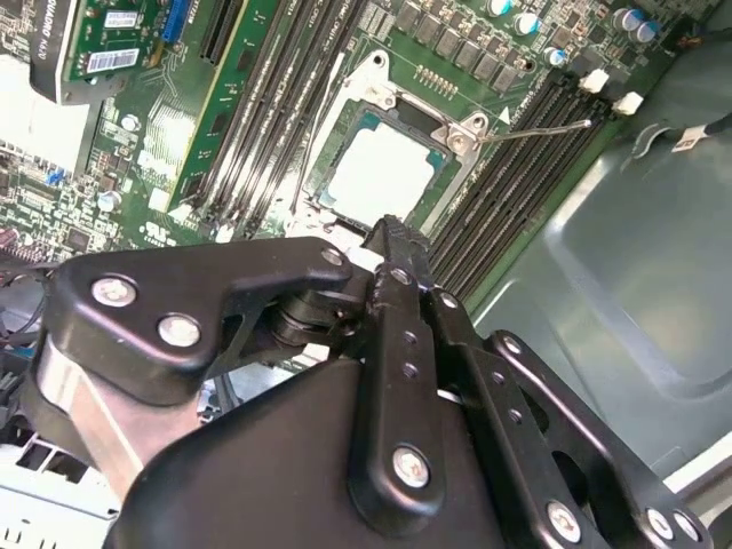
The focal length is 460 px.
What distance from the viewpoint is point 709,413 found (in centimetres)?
12.4

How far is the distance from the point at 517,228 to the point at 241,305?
7.47 inches

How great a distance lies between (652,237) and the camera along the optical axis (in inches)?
7.05

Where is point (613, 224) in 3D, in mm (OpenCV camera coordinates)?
(113, -22, 204)

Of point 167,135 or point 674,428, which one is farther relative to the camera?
point 167,135

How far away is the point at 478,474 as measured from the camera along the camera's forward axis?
2.97 inches

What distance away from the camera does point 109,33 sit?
6.07 inches

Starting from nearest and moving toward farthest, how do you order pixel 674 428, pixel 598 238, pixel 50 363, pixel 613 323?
1. pixel 50 363
2. pixel 674 428
3. pixel 613 323
4. pixel 598 238

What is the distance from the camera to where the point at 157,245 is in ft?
0.834

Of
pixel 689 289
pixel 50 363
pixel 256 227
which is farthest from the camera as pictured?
pixel 256 227

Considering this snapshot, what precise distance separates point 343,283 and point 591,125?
175 mm

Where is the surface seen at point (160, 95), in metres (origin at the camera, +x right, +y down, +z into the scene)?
(-0.097, -0.084, 0.215)

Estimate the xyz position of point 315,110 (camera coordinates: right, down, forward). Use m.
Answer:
(-0.023, -0.078, 0.217)

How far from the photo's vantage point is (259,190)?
0.236 meters

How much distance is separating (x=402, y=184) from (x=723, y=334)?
143 mm

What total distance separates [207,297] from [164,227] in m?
0.192

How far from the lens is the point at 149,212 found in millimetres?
244

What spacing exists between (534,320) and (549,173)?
7.6cm

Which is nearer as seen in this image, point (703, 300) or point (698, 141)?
point (703, 300)

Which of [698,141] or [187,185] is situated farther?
[187,185]

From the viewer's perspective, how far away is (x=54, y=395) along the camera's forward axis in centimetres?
7.0

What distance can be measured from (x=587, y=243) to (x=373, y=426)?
186mm

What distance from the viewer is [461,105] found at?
8.50 inches
